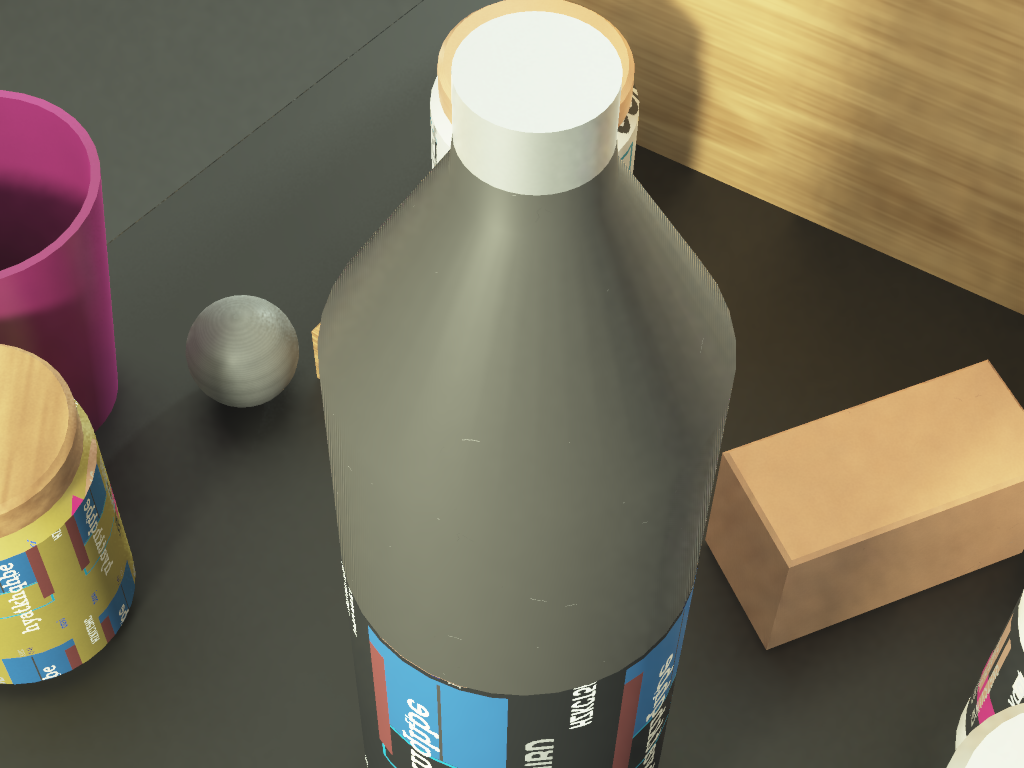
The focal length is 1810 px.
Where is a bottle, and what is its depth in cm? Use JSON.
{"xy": [523, 427], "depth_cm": 34.6}
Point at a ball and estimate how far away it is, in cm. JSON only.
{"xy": [242, 351], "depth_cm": 62.3}
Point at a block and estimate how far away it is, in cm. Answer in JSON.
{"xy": [871, 503], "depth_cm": 56.5}
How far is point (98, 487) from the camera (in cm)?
54.5
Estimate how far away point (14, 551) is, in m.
0.522
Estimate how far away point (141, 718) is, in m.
0.581
